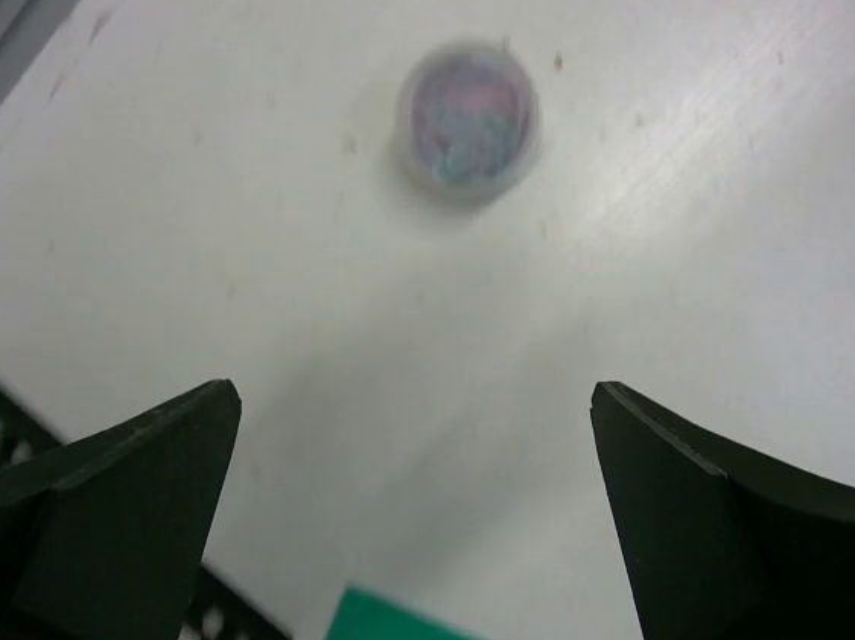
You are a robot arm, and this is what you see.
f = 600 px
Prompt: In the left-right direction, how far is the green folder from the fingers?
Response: 0.027m to the left

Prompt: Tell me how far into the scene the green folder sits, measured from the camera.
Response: About 0.323m

